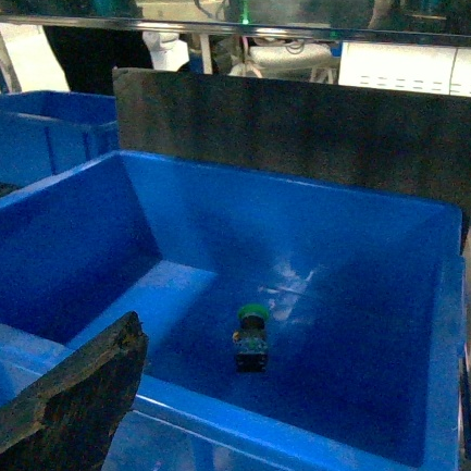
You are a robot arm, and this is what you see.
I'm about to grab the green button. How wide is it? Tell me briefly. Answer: The real-world width of the green button is close to 3.7 centimeters.
